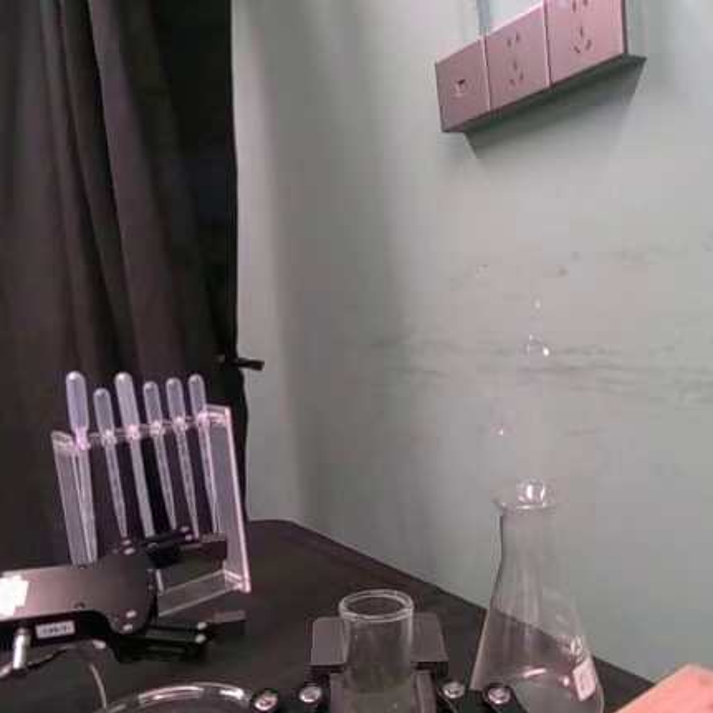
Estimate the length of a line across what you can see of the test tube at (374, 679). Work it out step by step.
Physical size ~ 1.7 cm
Edges: (343, 680), (416, 678)
Apparent size = sqrt((416 - 343)**2 + (680 - 678)**2) = 73 px
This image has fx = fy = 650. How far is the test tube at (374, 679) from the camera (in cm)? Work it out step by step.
Depth = focal length * physical size / apparent size = 650 * 1.7 / 73 = 15.1 cm
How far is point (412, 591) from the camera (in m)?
0.625
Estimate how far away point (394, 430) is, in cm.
109.6
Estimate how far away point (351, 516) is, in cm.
126.1
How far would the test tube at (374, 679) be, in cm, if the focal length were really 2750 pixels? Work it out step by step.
Depth = focal length * physical size / apparent size = 2750 * 1.7 / 73 = 64.0 cm
